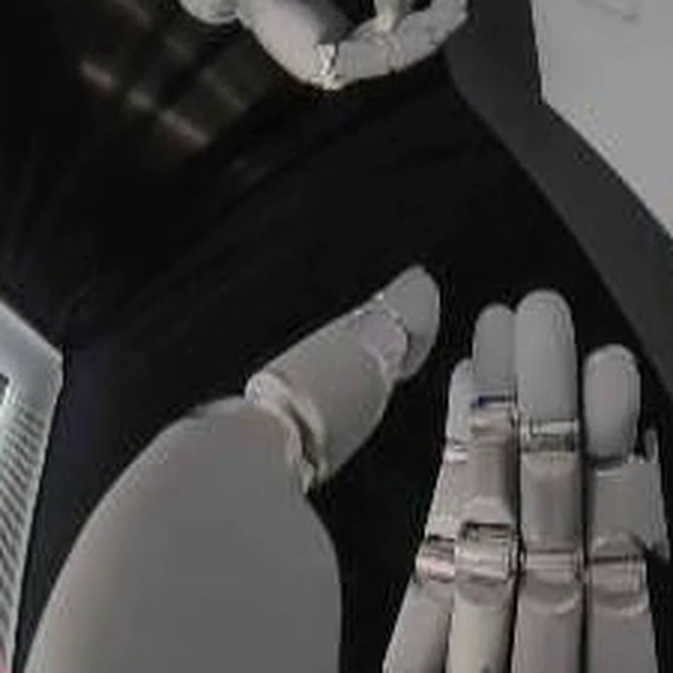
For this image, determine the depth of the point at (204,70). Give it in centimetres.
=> Approximately 115.2 cm
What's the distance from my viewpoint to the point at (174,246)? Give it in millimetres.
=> Approximately 1481 mm
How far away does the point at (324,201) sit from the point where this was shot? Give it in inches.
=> Approximately 47.8 in
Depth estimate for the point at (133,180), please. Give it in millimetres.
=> Approximately 1313 mm
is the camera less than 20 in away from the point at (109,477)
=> No
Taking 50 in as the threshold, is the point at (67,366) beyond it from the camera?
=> Yes
